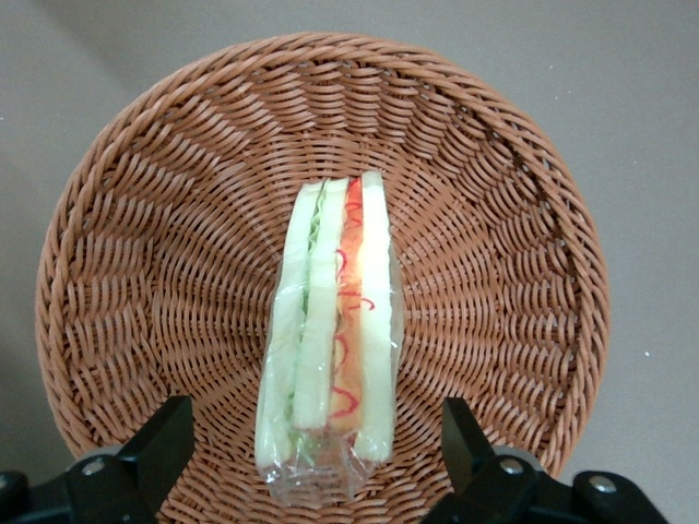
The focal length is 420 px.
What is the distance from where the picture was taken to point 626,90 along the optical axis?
260 mm

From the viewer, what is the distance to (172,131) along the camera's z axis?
0.723 ft

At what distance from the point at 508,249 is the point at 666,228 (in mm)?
111

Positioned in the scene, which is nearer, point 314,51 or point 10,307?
point 314,51

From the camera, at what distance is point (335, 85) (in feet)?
0.725

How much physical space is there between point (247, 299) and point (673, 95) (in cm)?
29.0

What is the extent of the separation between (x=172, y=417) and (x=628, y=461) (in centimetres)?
29.5

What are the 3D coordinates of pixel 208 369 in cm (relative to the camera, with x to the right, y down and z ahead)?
(-8.8, 6.2, 25.8)

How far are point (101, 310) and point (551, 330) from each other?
24.9 centimetres

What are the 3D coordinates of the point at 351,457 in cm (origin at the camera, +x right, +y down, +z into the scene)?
(0.0, 6.6, 14.6)

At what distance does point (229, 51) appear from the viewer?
206mm

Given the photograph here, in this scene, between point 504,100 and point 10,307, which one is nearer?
point 504,100

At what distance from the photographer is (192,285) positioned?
255 mm

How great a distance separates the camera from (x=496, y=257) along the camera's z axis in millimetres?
257

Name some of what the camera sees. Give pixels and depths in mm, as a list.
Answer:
- sandwich [333, 317]: 172 mm
- basket [142, 273]: 252 mm

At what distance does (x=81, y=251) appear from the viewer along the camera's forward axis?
0.219 meters

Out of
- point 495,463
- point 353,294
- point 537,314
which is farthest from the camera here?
point 537,314

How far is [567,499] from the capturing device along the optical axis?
0.098m
